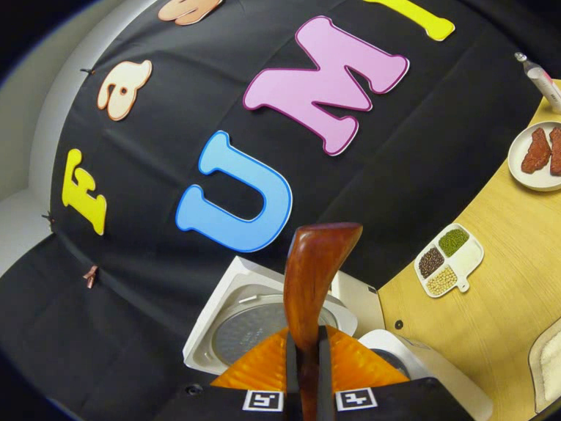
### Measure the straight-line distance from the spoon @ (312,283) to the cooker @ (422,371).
approx. 25.5 cm

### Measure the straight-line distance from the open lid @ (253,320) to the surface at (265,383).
approx. 24.2 cm

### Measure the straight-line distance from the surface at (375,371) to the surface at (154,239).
approx. 78.8 cm

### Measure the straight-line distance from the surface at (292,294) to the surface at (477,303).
approx. 41.8 cm

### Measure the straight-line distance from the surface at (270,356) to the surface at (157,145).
approx. 70.3 cm

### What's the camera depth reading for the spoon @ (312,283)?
approx. 9.8 cm

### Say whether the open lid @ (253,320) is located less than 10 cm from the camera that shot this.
no

